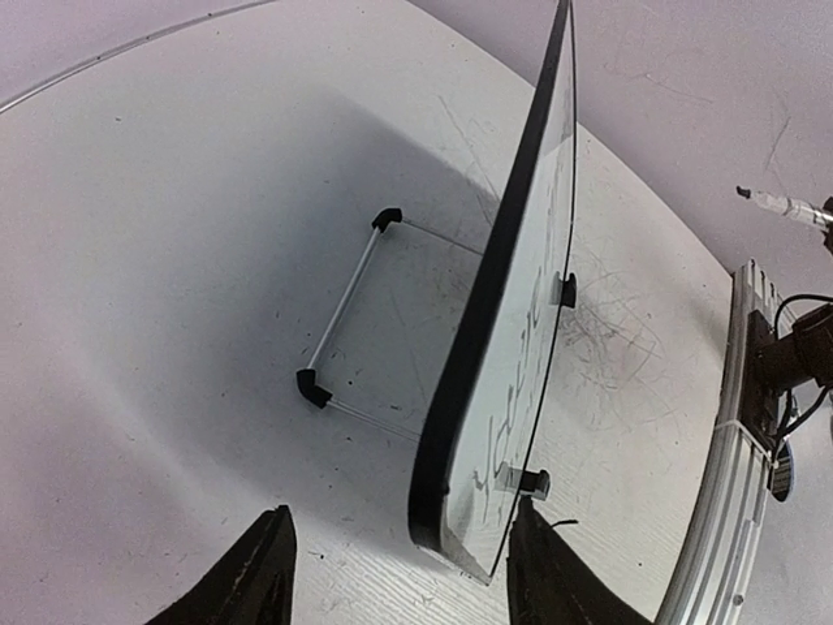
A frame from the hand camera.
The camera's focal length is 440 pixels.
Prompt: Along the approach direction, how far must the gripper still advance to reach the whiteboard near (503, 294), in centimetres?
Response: About 1.3 cm

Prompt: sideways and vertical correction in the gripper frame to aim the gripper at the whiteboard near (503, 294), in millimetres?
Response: 18 mm to the right, 53 mm up

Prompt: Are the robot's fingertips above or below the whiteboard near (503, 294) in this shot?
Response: Below

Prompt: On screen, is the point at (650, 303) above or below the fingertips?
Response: Above

